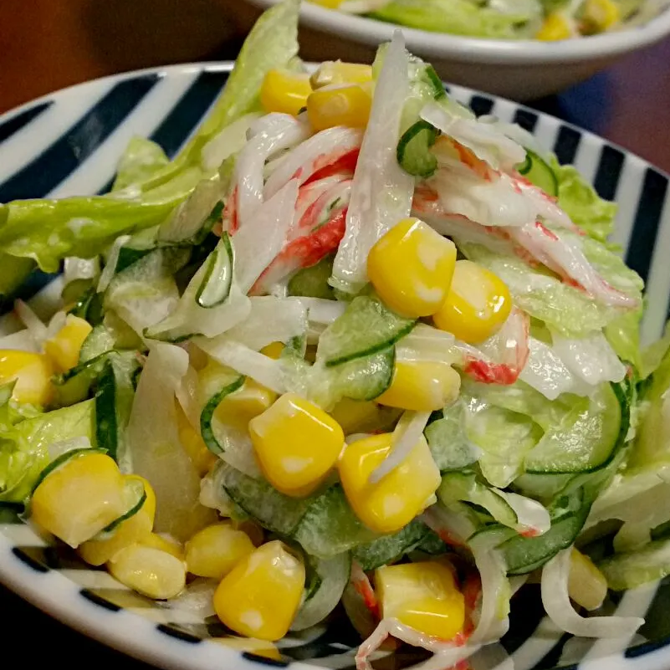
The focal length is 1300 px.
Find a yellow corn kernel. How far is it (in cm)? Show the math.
Location: (295, 444)
Endpoints: (286, 394), (304, 494)
Span in pixels = √((304 − 286)² + (494 − 394)²) = 102 px
Actual span ≈ 1.0 cm
Depth = focal length × actual span / span in pixels = 1300 × 1.0 / 102 = 12.7 cm
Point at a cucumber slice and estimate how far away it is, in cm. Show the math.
Location: (361, 332)
Endpoints: (318, 350), (414, 319)
Span in pixels = √((414 − 318)² + (350 − 319)²) = 101 px
Actual span ≈ 1.1 cm
Depth = focal length × actual span / span in pixels = 1300 × 1.1 / 101 = 14.2 cm
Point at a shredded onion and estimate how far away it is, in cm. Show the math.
Location: (569, 613)
Endpoints: (541, 574), (626, 636)
Span in pixels = √((626 − 541)² + (636 − 574)²) = 105 px
Actual span ≈ 1.1 cm
Depth = focal length × actual span / span in pixels = 1300 × 1.1 / 105 = 13.6 cm
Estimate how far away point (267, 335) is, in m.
0.14
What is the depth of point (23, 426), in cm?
13.9
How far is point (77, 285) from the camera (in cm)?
16.4
